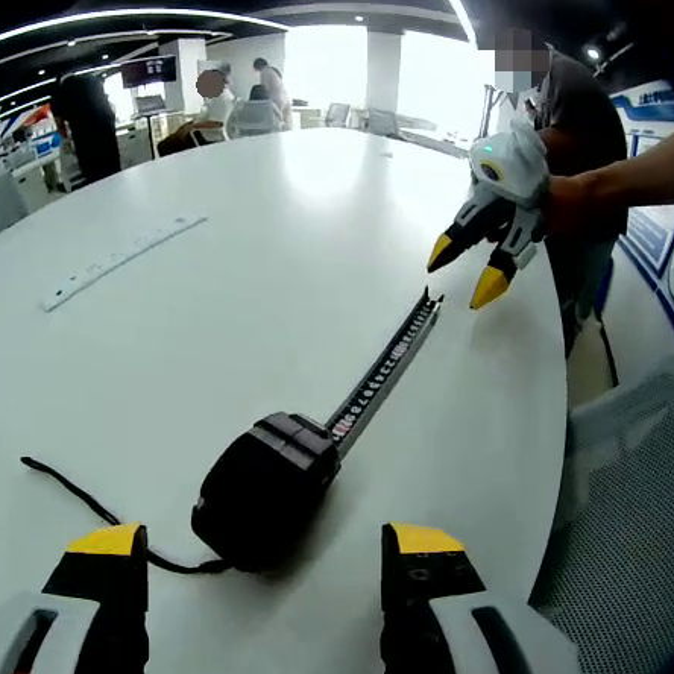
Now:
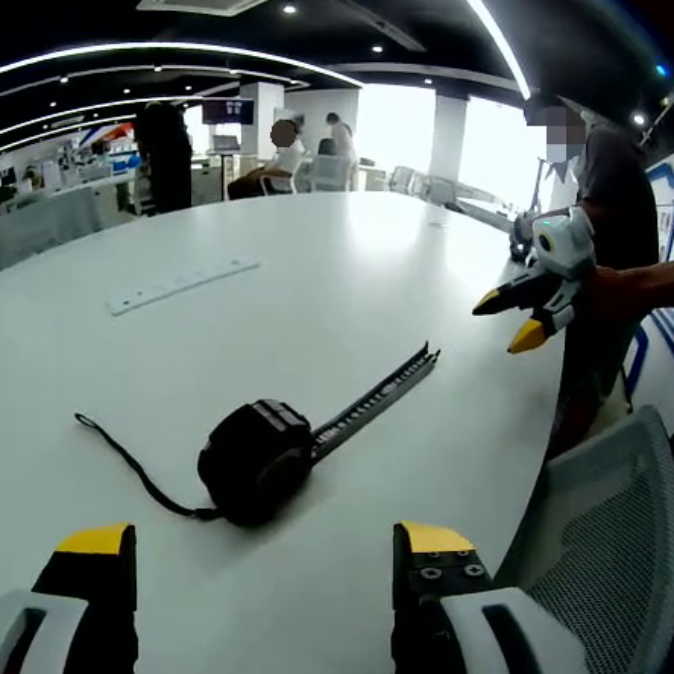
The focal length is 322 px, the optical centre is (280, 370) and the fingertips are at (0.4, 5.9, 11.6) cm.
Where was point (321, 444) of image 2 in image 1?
[338, 441]
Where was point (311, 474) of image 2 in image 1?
[333, 484]
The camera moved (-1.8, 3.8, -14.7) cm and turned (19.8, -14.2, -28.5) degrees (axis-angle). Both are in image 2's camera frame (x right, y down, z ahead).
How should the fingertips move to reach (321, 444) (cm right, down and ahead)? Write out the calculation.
In image 1: (338, 441)
Lens distortion: small
Without the rotation = (338, 441) rotated by (-19.8, 14.2, 28.5) degrees = (357, 627)
Shift in y = 627 − 444 = 183 px
Pixels from centre = 627 − 370 = 257 px
Depth = (focal length × move down − pixels from centre × move ahead) / shift = (322 × 3.8 − 257 × (-14.7)) / 183 = (1223.6 − (-3777.9)) / 183 = 5001.5 / 183 = 27.3 cm
Right of the camera = (x − centre x) × depth / focal length = (321 − 280) × 27.3 / 322 = 3.5 cm
Down from the camera = (y − centre y) × depth / focal length = (444 − 370) × 27.3 / 322 = 6.3 cm
From the fingertips = (right, down, depth) − fingertips = (3.5, 6.3, 27.3) − (0.4, 5.9, 11.6) = (3.1, 0.4, 15.7) cm
Would closing now pinch that exact spot? no
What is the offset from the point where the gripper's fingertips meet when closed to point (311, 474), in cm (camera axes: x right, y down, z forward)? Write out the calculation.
In image 1: (333, 484)
Lens distortion: small
Without the rotation = (333, 484) rotated by (-19.8, 14.2, 28.5) degrees = (326, 681)
Shift in y = 681 − 474 = 207 px
Pixels from centre = 681 − 370 = 311 px
Depth = (focal length × move down − pixels from centre × move ahead) / shift = (322 × 3.8 − 311 × (-14.7)) / 207 = (1223.6 − (-4571.7)) / 207 = 5795.3 / 207 = 28.0 cm
Right of the camera ≈ 2.8 cm
Down from the camera ≈ 9.4 cm
From the fingertips = (right, down, depth) − fingertips = (2.8, 9.4, 28.0) − (0.4, 5.9, 11.6) = (2.4, 3.5, 16.4) cm
Would closing now pinch that exact spot? no
